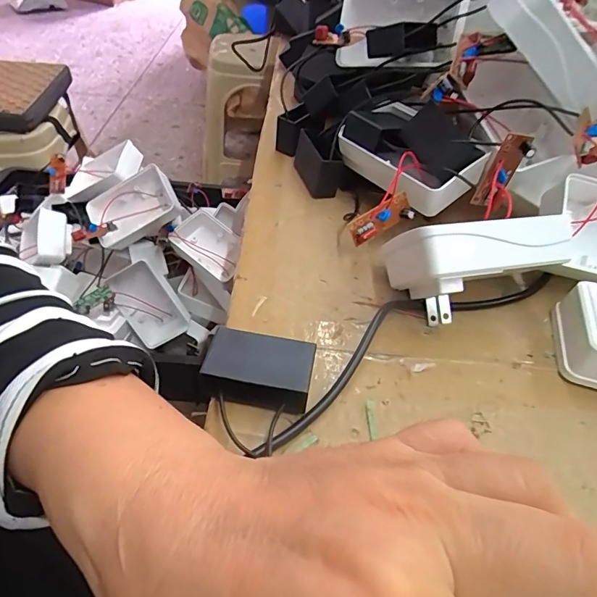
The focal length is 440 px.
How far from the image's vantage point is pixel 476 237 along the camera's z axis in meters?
0.219

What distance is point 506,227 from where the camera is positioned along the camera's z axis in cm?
22.1

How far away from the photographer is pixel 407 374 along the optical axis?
0.221 meters

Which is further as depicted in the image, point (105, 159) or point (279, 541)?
point (105, 159)

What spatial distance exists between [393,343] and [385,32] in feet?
0.696

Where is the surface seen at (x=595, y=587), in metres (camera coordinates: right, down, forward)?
(0.062, 0.060, 0.092)

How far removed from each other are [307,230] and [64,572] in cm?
28.1

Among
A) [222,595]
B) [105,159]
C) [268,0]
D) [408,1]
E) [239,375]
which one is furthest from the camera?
[268,0]

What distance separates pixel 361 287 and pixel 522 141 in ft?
0.382

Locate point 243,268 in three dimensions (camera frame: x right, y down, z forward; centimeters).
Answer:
(-3.2, -1.8, 26.1)

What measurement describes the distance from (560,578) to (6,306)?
0.706ft

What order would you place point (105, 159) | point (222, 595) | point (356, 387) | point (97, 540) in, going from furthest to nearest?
point (105, 159), point (356, 387), point (97, 540), point (222, 595)

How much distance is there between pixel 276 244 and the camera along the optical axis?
0.280 meters

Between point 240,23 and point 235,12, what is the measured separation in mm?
162

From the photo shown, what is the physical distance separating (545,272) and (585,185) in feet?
0.180

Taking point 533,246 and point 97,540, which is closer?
point 97,540

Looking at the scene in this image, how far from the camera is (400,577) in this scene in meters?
0.088

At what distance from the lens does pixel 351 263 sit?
0.276m

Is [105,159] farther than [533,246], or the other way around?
[105,159]

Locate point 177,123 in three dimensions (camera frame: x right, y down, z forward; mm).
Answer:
(-574, -833, 2111)

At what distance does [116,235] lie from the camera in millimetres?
464

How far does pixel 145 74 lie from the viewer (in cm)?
248.3

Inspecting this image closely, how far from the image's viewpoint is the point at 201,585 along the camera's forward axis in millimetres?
99
